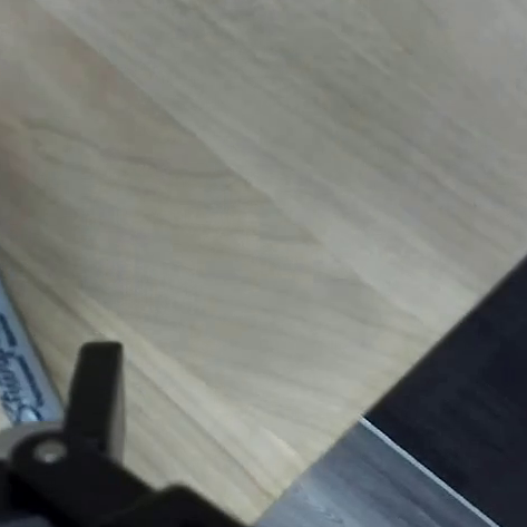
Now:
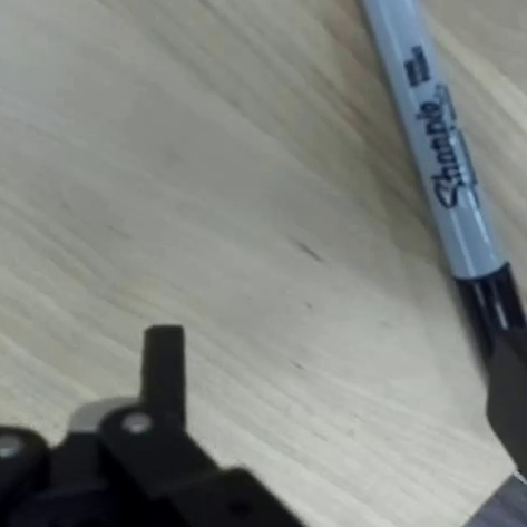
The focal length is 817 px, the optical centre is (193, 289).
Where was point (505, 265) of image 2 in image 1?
hidden
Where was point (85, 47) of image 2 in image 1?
out of view
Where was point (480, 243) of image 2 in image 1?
hidden
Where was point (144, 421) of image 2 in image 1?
on the gripper
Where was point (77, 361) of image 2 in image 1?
out of view
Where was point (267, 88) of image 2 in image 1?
out of view
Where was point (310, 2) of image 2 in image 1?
out of view
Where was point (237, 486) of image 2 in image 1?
on the gripper
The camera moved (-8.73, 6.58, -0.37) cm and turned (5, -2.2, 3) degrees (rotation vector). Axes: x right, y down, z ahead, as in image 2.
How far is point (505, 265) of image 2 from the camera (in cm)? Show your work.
Same point in image 1: hidden, so can't triangulate
Estimated depth ≈ 18.7 cm
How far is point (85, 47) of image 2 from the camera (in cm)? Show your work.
Same point in image 1: out of view, so can't triangulate
Estimated depth ≈ 18.0 cm
